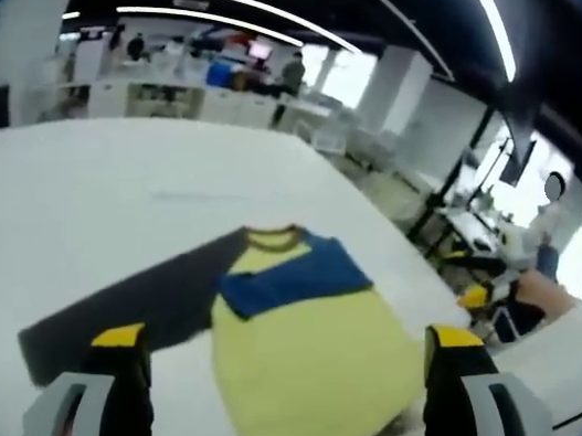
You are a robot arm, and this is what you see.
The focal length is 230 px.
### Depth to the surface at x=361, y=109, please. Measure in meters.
4.16

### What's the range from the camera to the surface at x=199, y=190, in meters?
0.53

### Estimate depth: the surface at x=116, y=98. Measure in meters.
1.49

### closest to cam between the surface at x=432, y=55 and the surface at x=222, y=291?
surface at x=222, y=291

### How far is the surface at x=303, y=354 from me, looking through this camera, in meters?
0.30

